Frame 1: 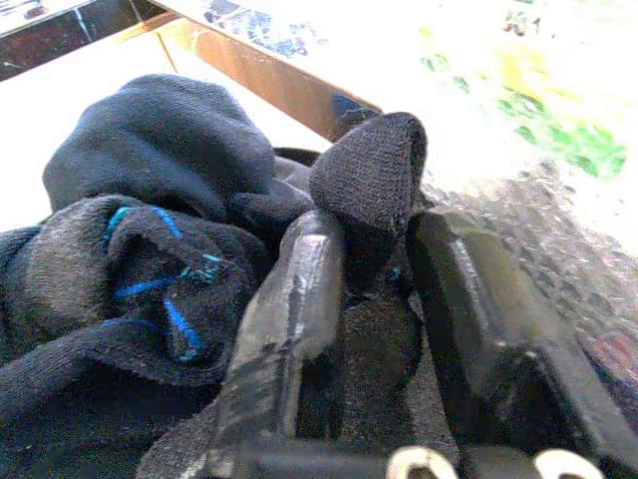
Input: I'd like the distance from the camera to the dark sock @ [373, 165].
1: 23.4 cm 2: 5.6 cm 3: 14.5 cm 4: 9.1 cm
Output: 4
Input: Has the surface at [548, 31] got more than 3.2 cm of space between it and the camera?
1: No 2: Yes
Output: 2
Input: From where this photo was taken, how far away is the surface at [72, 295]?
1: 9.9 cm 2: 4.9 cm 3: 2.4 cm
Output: 1
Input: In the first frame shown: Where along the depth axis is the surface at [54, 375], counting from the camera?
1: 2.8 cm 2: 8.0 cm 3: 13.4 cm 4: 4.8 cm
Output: 2
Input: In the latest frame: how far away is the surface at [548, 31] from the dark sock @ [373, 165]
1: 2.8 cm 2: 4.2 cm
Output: 2
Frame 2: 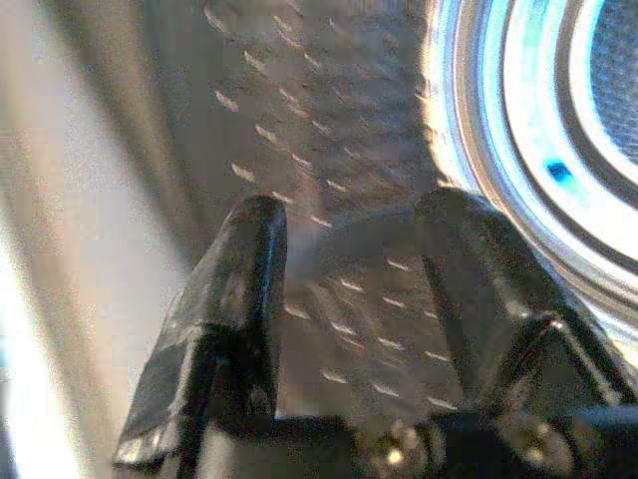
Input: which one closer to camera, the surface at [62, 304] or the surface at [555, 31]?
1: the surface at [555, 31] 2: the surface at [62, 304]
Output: 2
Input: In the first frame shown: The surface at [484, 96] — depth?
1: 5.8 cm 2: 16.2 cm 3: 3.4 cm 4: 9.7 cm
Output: 4
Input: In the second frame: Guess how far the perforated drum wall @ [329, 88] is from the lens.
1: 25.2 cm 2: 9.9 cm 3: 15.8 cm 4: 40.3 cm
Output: 4
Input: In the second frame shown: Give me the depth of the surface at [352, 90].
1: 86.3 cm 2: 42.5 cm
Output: 2
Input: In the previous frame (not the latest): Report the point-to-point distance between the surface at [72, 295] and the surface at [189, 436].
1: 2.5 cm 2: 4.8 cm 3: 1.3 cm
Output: 2
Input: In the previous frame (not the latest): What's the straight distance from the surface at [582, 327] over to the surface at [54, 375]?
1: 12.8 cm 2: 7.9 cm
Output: 1
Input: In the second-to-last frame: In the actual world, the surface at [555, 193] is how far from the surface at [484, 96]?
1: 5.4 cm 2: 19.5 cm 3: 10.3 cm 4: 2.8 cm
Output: 4
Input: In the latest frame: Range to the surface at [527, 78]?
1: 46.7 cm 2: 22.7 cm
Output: 1
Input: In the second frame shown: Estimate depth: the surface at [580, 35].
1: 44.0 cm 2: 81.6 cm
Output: 1
